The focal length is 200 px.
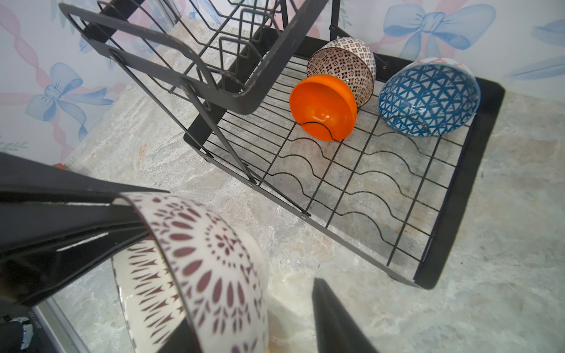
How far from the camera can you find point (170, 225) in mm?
68

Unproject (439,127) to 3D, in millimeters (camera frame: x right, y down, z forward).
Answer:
(263, -71, 301)

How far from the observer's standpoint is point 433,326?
253mm

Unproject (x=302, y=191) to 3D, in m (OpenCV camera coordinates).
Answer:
(0.058, 0.024, 0.327)

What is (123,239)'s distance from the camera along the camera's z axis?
11.0 centimetres

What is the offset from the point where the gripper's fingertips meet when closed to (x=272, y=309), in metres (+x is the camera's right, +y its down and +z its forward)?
(0.009, 0.137, 0.204)

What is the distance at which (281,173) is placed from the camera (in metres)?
0.36

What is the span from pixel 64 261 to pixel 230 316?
102mm

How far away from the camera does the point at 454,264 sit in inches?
10.61

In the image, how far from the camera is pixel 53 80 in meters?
0.48

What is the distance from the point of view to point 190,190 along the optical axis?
0.40 m

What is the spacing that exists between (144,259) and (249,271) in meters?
0.09

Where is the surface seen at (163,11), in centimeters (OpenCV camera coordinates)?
(-31.9, -47.7, 60.8)

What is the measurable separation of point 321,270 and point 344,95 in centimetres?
24.1

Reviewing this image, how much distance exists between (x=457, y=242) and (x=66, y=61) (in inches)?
34.25

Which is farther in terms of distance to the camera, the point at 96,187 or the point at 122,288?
the point at 122,288

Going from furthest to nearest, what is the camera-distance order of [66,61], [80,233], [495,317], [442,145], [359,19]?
[66,61] > [359,19] > [442,145] > [495,317] > [80,233]

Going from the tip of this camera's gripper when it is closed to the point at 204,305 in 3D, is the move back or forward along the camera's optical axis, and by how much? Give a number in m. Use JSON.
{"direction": "back", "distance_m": 0.038}

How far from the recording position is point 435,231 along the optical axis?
262mm

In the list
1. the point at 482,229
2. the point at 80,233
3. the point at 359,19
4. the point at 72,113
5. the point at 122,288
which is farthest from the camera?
the point at 72,113

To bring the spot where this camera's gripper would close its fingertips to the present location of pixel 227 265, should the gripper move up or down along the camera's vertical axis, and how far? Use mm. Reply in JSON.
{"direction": "up", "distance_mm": 21}

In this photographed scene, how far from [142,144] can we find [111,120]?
0.14 m

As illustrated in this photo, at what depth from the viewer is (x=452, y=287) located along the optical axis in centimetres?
26.2

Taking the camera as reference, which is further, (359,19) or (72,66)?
(72,66)

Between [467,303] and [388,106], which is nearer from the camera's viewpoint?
[467,303]

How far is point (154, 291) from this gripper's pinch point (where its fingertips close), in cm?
8.7

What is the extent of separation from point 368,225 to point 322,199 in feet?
0.25
